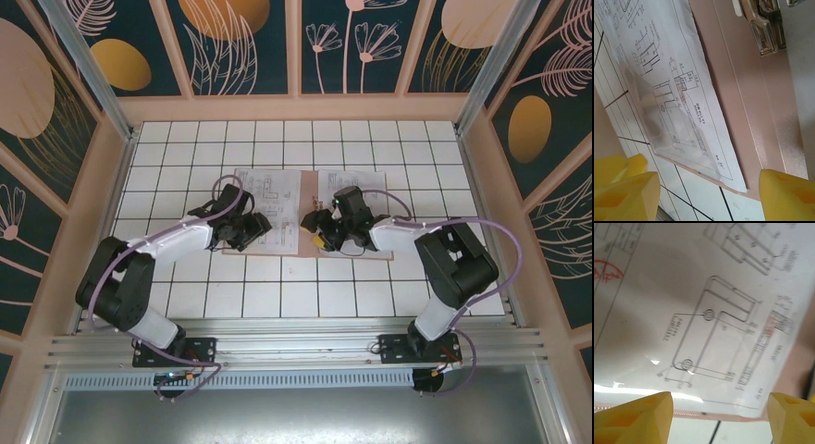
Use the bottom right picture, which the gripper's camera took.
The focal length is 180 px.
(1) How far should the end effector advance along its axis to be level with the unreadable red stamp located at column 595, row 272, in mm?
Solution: ~30mm
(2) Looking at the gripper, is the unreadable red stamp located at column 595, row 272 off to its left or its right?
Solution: left
